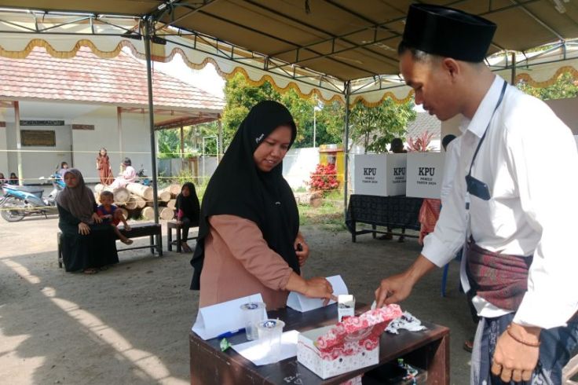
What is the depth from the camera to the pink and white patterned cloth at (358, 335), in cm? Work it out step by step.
Edge pixels: (314, 343), (401, 314)
Actual size across the line of sight ≈ 25.2 cm
Apparent size = √((401 - 314)² + (343 - 314)²) = 92 px
Focal length ≈ 410 px
Depth = focal length · actual size / apparent size = 410 · 25.2 / 92 = 112.3 cm
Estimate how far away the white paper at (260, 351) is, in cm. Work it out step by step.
Edge pixels: (233, 349), (299, 332)
Actual size across the line of sight ≈ 21.4 cm
Apparent size = √((299 - 233)² + (349 - 332)²) = 68 px
Depth = focal length · actual size / apparent size = 410 · 21.4 / 68 = 129.0 cm
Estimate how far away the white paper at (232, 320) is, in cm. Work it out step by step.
Edge pixels: (192, 325), (265, 306)
Actual size across the line of sight ≈ 26.1 cm
Apparent size = √((265 - 192)² + (325 - 306)²) = 75 px
Depth = focal length · actual size / apparent size = 410 · 26.1 / 75 = 142.7 cm
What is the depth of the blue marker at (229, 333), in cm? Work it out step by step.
Edge pixels: (216, 337), (245, 330)
Actual size across the line of sight ≈ 10.1 cm
Apparent size = √((245 - 216)² + (337 - 330)²) = 30 px
Depth = focal length · actual size / apparent size = 410 · 10.1 / 30 = 138.0 cm
